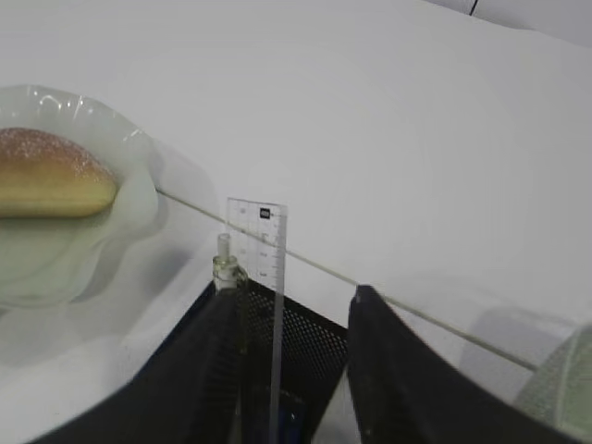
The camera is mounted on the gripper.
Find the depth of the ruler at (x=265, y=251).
~20.2 cm
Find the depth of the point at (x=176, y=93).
~48.3 cm
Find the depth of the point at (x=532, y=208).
~43.2 cm
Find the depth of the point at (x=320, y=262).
~36.0 cm
